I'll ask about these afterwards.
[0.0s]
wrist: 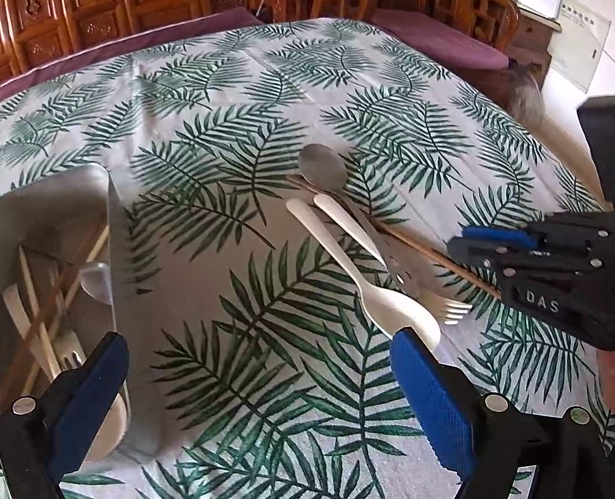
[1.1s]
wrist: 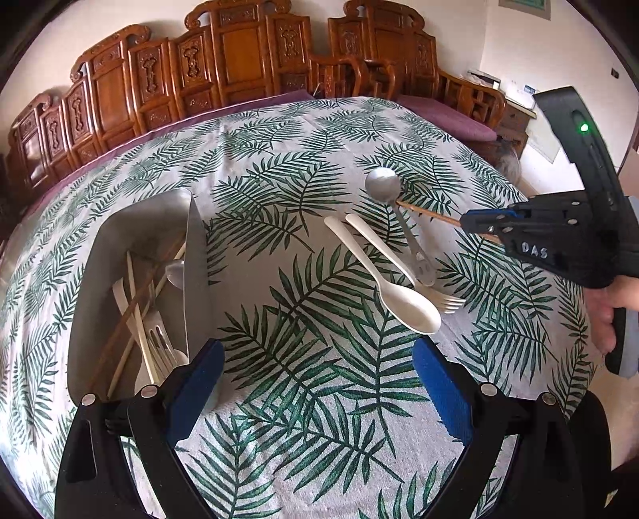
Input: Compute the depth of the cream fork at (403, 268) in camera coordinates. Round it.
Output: Approx. 21 cm
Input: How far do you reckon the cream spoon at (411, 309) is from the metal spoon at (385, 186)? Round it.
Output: Approx. 15 cm
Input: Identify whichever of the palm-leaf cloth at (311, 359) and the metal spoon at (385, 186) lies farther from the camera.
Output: The metal spoon
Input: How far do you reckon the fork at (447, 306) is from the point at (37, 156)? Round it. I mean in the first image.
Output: Approx. 45 cm
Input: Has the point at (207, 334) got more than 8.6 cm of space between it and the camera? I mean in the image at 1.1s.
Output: Yes
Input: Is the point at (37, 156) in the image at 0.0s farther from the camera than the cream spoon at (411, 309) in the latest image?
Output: Yes
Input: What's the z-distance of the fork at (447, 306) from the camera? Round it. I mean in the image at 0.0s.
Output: Approx. 22 cm
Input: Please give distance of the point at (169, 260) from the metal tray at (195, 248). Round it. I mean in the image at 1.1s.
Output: Approx. 6 cm
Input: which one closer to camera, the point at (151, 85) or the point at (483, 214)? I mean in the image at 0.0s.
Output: The point at (483, 214)
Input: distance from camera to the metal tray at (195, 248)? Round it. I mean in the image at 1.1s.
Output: Approx. 19 cm
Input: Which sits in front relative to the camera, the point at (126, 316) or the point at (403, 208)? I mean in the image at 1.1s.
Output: The point at (126, 316)
